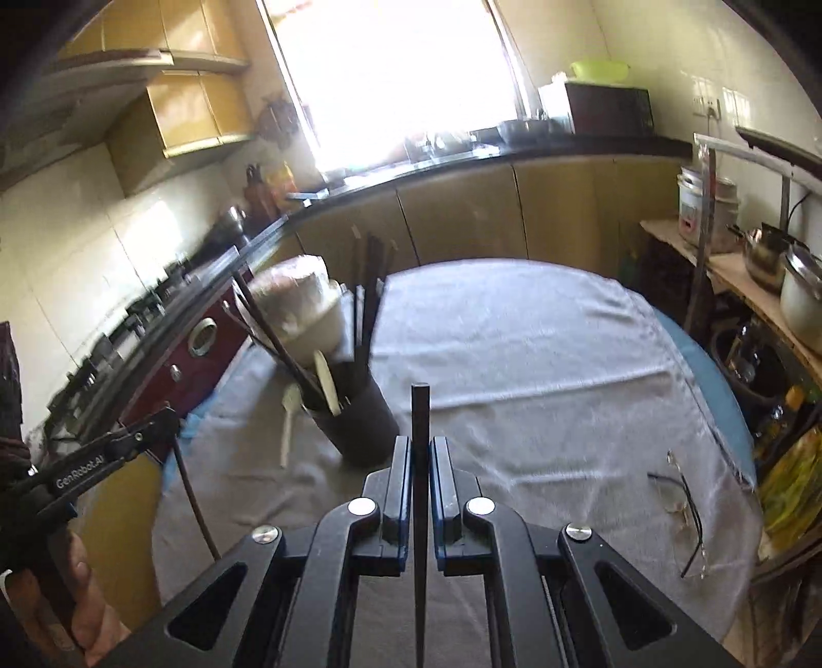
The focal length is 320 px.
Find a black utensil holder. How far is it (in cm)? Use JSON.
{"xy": [363, 432], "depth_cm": 31.2}
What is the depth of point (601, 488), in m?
0.246
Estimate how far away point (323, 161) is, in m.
1.422
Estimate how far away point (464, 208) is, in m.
1.032
